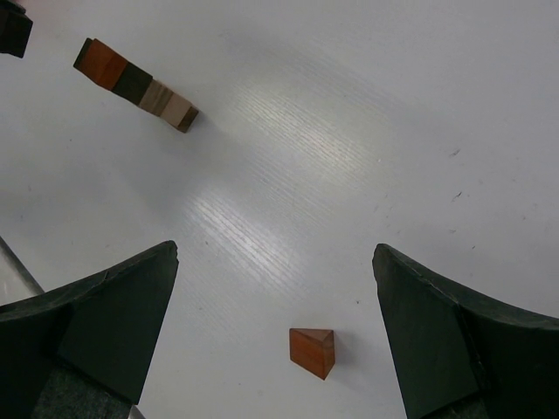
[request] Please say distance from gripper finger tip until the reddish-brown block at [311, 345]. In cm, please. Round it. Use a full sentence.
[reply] Measured at the fingertips, my distance to the reddish-brown block at [311, 345] is 17 centimetres.
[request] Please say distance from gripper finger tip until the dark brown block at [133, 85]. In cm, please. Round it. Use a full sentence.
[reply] Measured at the fingertips, my distance to the dark brown block at [133, 85] is 23 centimetres.
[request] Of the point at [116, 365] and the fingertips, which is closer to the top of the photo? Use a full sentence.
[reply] The fingertips are nearer the top of the photo than the point at [116, 365].
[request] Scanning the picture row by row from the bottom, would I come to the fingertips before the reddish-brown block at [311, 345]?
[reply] No.
